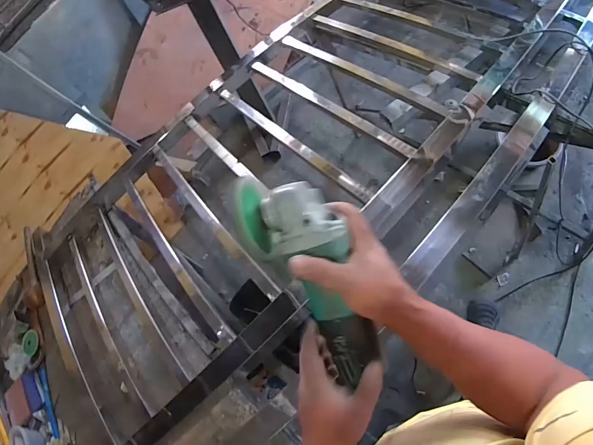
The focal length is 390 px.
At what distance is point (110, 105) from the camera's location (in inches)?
71.52

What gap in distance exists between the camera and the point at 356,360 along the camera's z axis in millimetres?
417

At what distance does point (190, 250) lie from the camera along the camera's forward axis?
65.62 inches

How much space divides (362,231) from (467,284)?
1059 millimetres

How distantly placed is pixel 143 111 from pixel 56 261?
3.336 feet

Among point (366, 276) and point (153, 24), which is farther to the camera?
point (153, 24)

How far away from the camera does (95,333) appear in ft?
2.803

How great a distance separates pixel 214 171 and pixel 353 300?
1682 millimetres

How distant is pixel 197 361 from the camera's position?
750 millimetres

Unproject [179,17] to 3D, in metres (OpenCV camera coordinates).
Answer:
(-0.587, -0.931, 1.579)

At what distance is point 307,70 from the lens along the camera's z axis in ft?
5.804

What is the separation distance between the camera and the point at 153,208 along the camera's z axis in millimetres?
1717

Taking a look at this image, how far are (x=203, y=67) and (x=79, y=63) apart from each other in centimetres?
66.4

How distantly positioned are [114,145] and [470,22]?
1.530 metres

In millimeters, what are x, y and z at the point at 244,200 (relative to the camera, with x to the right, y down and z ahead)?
(-55, -22, 408)

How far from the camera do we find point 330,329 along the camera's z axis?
43.2cm

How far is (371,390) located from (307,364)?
7.3cm

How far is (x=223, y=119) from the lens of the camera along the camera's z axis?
1977 millimetres

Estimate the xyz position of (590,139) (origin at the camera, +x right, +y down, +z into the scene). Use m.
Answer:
(0.715, -0.177, 0.726)

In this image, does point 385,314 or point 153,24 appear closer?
point 385,314
